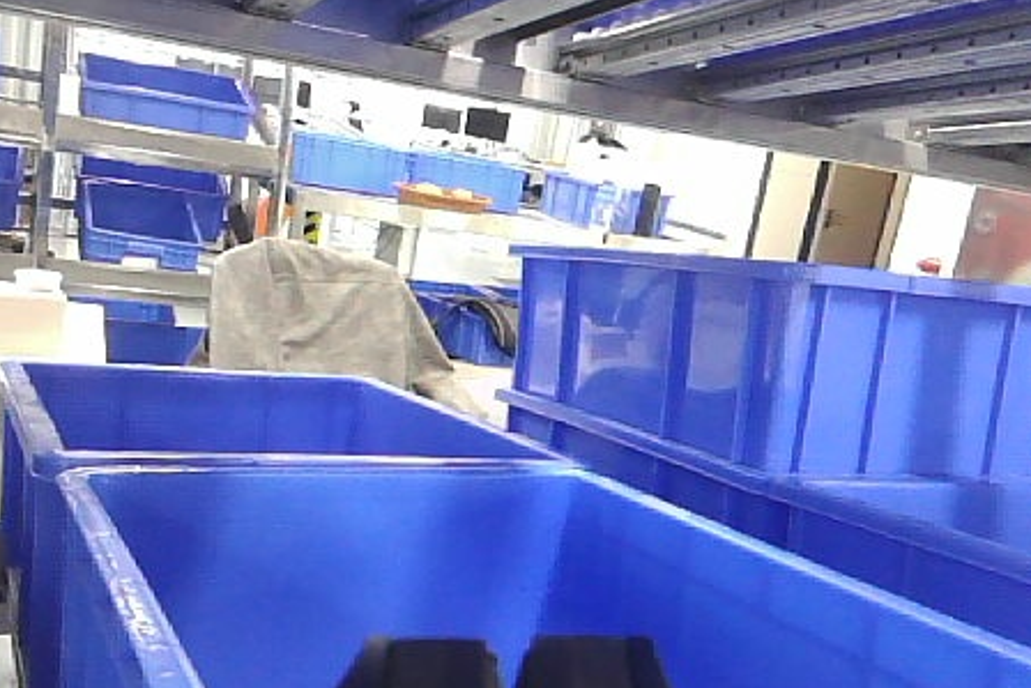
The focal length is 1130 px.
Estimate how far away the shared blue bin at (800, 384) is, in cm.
86.5
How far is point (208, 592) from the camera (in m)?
0.658
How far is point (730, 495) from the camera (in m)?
0.865
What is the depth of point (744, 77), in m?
1.450
